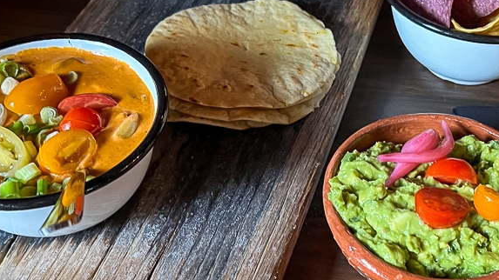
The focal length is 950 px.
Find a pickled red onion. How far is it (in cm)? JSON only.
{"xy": [425, 154], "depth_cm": 51.7}
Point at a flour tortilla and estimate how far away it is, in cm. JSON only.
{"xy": [244, 55], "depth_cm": 63.8}
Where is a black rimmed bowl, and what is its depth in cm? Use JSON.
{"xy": [461, 45], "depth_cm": 59.8}
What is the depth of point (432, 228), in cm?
49.0
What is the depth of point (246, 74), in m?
0.62
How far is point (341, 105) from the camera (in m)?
0.63
